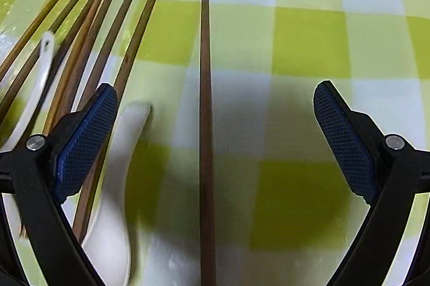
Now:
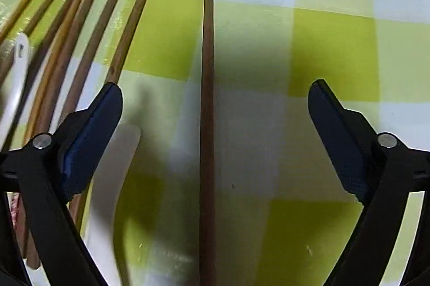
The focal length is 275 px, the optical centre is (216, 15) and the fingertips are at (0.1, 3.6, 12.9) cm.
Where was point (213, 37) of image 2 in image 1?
[209, 32]
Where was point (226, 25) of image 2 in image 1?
[221, 22]
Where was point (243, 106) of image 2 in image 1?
[235, 88]
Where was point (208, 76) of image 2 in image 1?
[205, 66]
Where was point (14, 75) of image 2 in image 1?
[39, 67]
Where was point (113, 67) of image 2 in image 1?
[127, 58]
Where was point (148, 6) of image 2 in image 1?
[155, 10]
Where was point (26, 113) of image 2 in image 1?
[48, 100]
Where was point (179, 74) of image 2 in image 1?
[182, 61]
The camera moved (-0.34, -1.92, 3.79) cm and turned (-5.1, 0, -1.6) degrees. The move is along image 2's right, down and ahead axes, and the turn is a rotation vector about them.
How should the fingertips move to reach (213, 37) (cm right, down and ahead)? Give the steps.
Match in image 1: (209, 32)
Lens distortion: small
Corrected for the turn = (209, 32) rotated by (5.1, 0, 1.6) degrees = (209, 7)
Shift in y = 7 - 37 = -30 px
Pixels from centre = 7 - 15 = -8 px
Depth = (focal length × move down - pixels from centre × move ahead) / shift = (275 × (-1.92) - (-8) × 3.79) / (-30) = (-528 - (-30.32)) / (-30) = -497.68 / (-30) = 16.6 cm
Right of the camera = (x - centre x) × depth / focal length = (213 - 216) × 16.6 / 275 = -0.2 cm
Down from the camera = (y - centre y) × depth / focal length = (37 - 15) × 16.6 / 275 = 1.3 cm
Offset = (right, down, depth) - fingertips = (-0.2, 1.3, 16.6) - (0.1, 3.6, 12.9) = (-0.3, -2.3, 3.7) cm
Between the fingers? no
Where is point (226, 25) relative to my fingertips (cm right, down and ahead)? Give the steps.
Match in image 1: (221, 22)
Lens distortion: small
Corrected for the turn = (221, 22) rotated by (5.1, 0, 1.6) degrees = (221, -2)
Shift in y = -2 - 25 = -27 px
Pixels from centre = -2 - 15 = -17 px
Depth = (focal length × move down - pixels from centre × move ahead) / shift = (275 × (-1.92) - (-17) × 3.79) / (-27) = (-528 - (-64.43)) / (-27) = -463.57 / (-27) = 17.2 cm
Right of the camera = (x - centre x) × depth / focal length = (226 - 216) × 17.2 / 275 = 0.6 cm
Down from the camera = (y - centre y) × depth / focal length = (25 - 15) × 17.2 / 275 = 0.6 cm
Offset = (right, down, depth) - fingertips = (0.6, 0.6, 17.2) - (0.1, 3.6, 12.9) = (0.5, -3.0, 4.3) cm
Between the fingers? no
